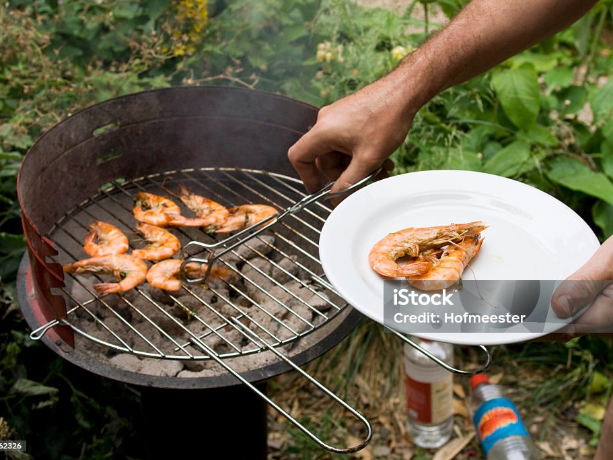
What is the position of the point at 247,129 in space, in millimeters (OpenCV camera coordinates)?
(-281, -481, 3007)

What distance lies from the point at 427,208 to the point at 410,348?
1379mm

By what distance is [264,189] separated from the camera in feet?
10.1

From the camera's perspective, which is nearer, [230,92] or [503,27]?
[503,27]

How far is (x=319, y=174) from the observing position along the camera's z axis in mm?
2613

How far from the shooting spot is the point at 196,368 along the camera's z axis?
92.8 inches

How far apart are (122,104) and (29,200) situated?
664 millimetres

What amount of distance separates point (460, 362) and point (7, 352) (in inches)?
96.3

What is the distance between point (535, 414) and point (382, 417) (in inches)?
33.7

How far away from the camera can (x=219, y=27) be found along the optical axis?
12.1ft

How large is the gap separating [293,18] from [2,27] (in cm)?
160

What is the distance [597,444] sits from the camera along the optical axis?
296 cm

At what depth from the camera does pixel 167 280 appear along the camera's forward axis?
2.39 metres

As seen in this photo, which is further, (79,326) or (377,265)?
(79,326)

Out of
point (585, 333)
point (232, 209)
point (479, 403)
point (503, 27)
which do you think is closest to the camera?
point (585, 333)

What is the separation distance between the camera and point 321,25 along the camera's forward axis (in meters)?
3.68

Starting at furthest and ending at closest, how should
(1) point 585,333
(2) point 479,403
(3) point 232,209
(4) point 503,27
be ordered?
1. (2) point 479,403
2. (3) point 232,209
3. (4) point 503,27
4. (1) point 585,333

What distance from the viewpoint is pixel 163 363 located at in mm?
2350

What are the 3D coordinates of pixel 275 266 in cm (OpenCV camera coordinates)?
(-12, 14, 242)

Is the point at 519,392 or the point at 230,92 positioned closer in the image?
the point at 230,92

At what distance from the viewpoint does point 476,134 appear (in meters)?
3.73

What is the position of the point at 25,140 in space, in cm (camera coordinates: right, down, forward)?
(-140, -45, 314)

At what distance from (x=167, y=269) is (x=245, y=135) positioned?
34.7 inches
